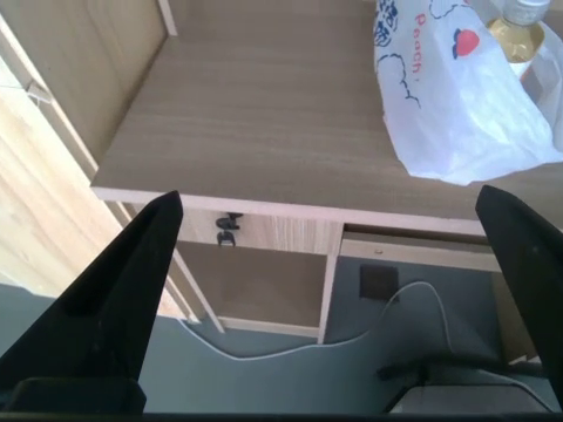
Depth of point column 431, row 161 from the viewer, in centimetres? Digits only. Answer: 42.3
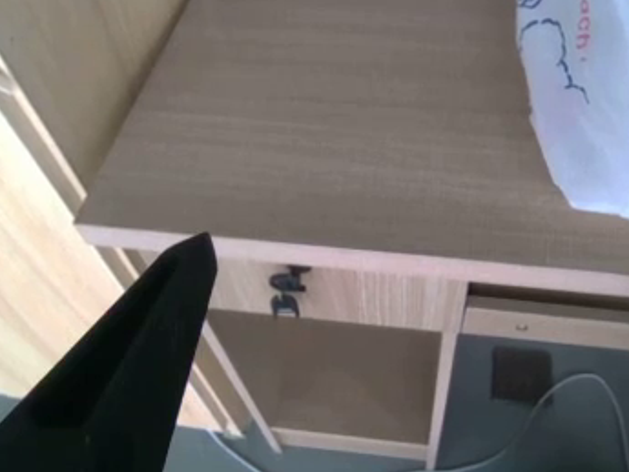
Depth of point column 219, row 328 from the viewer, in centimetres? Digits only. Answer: 72.3
